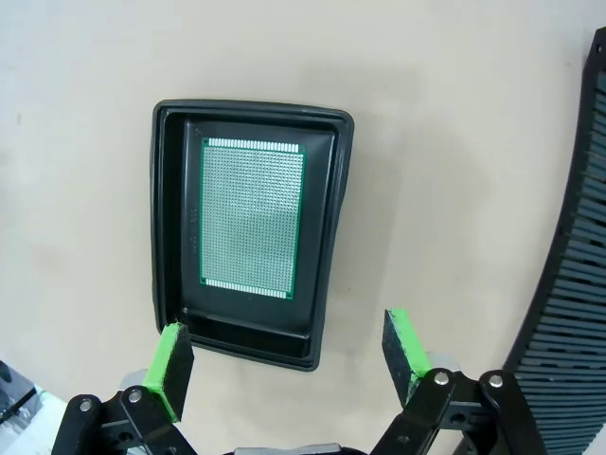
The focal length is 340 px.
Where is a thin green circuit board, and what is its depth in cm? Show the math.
Pixel: (251, 179)
Endpoints: (242, 291), (254, 140)
Span in pixels = sqrt((254 - 242)^2 + (291 - 140)^2) = 151 px
Physical span: about 11.9 cm
Distance = focal length * physical span / span in pixels = 340 * 11.9 / 151 = 26.8 cm
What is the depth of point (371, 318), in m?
0.263
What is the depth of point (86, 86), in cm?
25.0
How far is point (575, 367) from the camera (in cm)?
22.7
